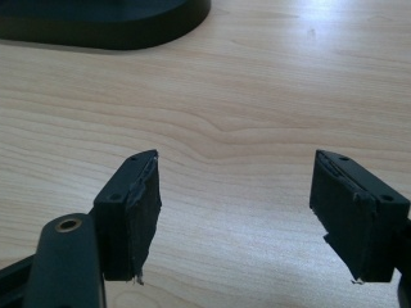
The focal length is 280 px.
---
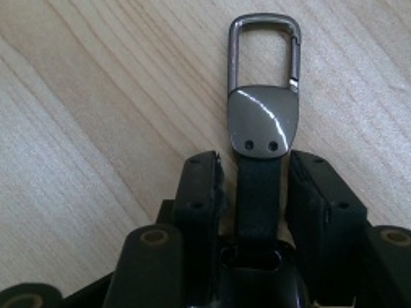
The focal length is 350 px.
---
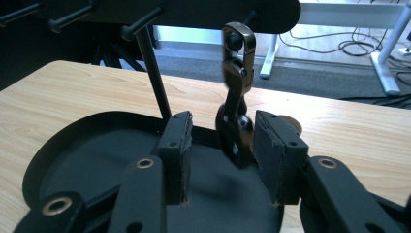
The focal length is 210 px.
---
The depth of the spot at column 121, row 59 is 1658 millimeters.
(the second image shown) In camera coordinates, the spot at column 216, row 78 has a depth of 110 millimeters.
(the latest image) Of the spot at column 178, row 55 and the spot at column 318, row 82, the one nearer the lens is the spot at column 318, row 82.
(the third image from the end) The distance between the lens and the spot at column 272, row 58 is 240 millimeters.
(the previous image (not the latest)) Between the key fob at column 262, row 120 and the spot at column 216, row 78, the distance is 31 millimeters.
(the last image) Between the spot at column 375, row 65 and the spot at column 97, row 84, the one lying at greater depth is the spot at column 375, row 65.
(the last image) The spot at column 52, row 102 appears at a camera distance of 387 millimeters.
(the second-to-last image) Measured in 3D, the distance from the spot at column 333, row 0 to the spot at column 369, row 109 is 35 millimeters.
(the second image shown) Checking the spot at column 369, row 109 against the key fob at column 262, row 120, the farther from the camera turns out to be the spot at column 369, row 109.
